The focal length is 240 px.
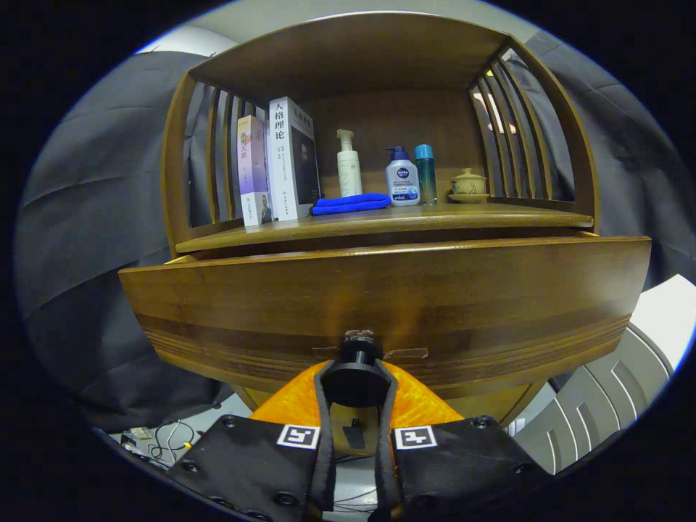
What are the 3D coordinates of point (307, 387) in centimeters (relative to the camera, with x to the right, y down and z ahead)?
(-2.0, 6.9, 9.7)

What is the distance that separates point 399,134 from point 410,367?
0.479 m

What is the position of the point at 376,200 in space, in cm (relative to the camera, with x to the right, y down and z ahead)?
(3.9, -9.8, 32.2)

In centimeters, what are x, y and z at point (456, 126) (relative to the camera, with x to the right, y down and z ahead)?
(22.4, -33.5, 39.2)

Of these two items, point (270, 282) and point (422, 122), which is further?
point (422, 122)

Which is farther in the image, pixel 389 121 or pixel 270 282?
pixel 389 121

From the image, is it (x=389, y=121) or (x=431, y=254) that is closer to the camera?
(x=431, y=254)

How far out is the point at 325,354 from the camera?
0.156 m

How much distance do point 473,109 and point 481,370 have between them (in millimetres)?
568

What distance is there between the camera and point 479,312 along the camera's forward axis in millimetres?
128

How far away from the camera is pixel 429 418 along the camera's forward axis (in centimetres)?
6.9

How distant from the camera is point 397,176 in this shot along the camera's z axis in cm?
35.0

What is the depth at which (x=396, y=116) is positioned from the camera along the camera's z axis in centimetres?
40.8

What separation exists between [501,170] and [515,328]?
0.418m

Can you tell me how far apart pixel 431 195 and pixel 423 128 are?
0.197 metres

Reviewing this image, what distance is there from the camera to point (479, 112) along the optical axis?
364mm

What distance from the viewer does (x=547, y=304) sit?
0.388 feet

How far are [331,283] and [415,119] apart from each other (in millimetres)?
472

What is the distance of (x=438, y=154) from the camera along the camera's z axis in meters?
0.423

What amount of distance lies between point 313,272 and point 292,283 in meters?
0.017

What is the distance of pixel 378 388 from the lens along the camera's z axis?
0.107m
